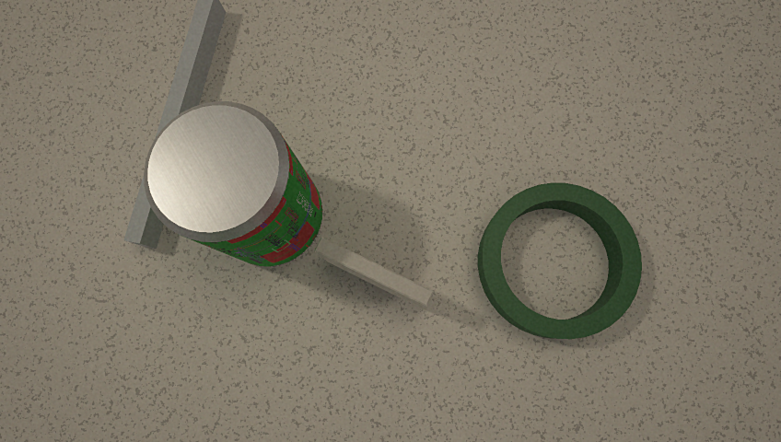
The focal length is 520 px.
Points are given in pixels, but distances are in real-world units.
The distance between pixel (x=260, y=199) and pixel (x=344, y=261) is 69 mm.
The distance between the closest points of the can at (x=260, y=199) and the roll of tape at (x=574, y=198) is 109 mm.
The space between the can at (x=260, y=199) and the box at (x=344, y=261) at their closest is 15 mm.
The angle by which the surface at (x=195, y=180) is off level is 0 deg.
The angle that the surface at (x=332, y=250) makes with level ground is 0 deg.
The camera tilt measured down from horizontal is 78 deg.
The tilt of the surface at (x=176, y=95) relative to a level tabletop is 0 deg.
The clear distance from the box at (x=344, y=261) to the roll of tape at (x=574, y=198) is 36 mm.
